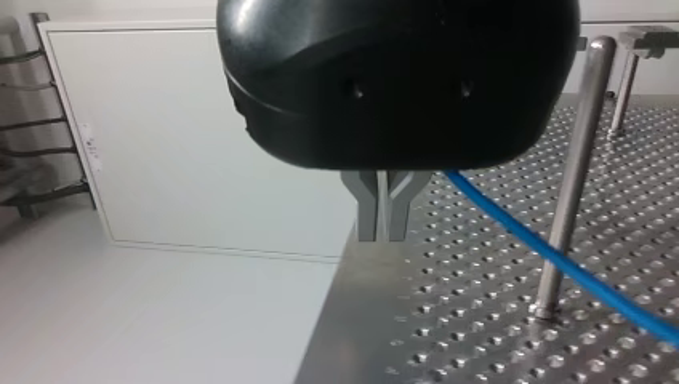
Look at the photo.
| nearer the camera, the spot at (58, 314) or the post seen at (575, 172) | The post seen at (575, 172). |
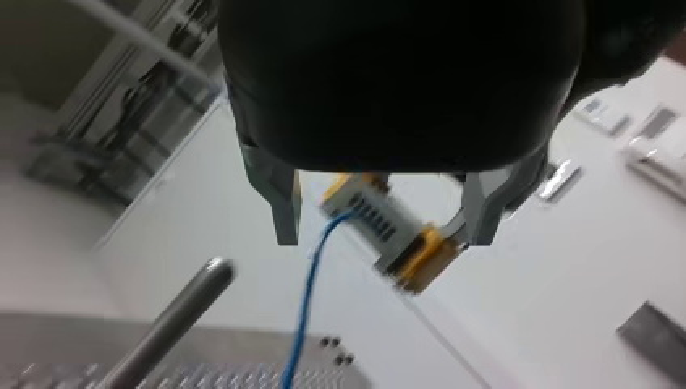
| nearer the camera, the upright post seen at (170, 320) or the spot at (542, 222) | The upright post seen at (170, 320). |
